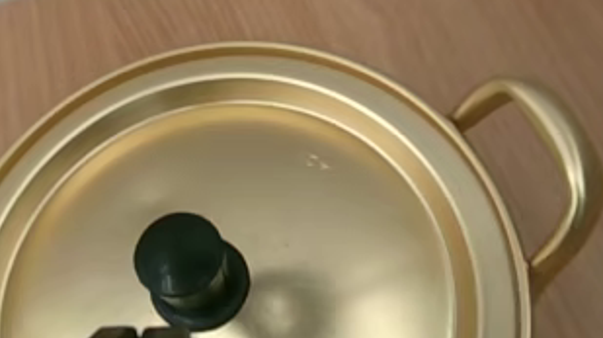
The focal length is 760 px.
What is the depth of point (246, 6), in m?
0.345
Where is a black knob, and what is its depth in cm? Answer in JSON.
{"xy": [188, 268], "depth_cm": 18.8}
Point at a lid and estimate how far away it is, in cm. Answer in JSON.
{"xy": [367, 264], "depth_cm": 20.9}
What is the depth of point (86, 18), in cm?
36.2
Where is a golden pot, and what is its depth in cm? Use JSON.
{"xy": [520, 309], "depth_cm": 19.0}
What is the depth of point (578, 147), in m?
0.184
